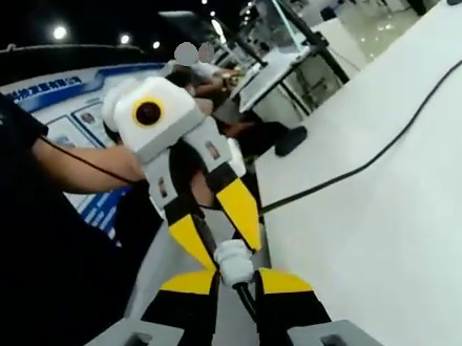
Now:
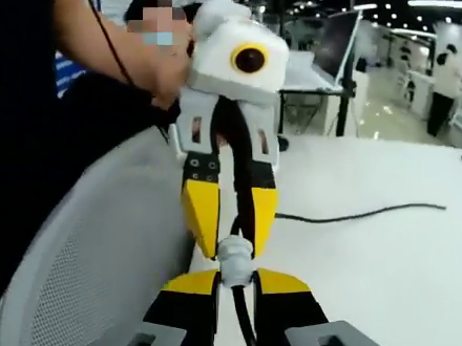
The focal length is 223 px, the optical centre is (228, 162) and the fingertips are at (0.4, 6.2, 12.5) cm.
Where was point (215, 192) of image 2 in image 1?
[190, 221]
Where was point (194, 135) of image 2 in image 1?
[163, 193]
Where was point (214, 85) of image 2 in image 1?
[153, 148]
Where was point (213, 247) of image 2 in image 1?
[211, 262]
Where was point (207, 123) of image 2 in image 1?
[167, 176]
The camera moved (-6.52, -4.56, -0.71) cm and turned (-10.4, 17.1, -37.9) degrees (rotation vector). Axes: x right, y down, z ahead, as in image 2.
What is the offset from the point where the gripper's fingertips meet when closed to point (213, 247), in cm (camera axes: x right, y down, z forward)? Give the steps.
Same point in image 1: (211, 262)
Lens distortion: small
Corrected for the turn = (211, 262) rotated by (10.4, -17.1, 37.9) degrees = (98, 172)
Parallax in x = 98 - 213 = -115 px
Pixels from centre = 98 - 228 = -130 px
Depth = (focal length * move right - pixels from centre * move ahead) / parallax = (223 * (-6.52) - (-130) * (-0.71)) / (-115) = (-1453.96 - 92.3) / (-115) = -1546.26 / (-115) = 13.4 cm
Right of the camera ≈ -1.0 cm
Down from the camera ≈ 5.4 cm
Offset = (right, down, depth) - fingertips = (-1.0, 5.4, 13.4) - (0.4, 6.2, 12.5) = (-1.4, -0.8, 0.9) cm
Between the fingers? maybe
